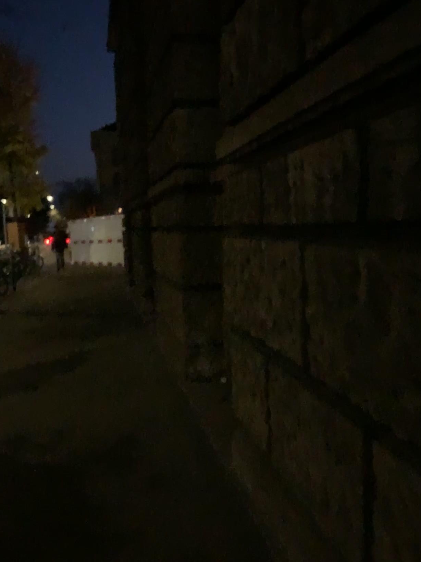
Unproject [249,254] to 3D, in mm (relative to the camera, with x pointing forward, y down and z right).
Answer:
(2595, -126, 185)

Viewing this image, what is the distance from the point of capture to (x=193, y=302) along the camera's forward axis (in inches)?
189

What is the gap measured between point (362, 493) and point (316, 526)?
469mm

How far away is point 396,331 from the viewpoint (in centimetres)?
131

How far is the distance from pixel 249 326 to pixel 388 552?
1332mm

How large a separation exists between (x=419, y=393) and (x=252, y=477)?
1645 millimetres

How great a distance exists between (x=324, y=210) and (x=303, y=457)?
904mm

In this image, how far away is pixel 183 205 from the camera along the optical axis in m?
4.63

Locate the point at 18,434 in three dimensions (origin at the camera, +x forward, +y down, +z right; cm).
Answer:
(369, 102, -128)

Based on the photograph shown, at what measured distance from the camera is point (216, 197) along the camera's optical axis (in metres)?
4.33

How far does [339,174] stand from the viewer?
5.18 ft

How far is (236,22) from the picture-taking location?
2.51 m

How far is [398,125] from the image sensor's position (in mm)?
1254

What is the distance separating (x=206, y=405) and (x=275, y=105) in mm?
2645

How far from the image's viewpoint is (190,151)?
4.50 m

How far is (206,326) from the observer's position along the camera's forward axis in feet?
15.8

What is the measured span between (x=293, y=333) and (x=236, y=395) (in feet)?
3.02

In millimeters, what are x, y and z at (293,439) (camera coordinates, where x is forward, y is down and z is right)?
(2088, 598, 314)
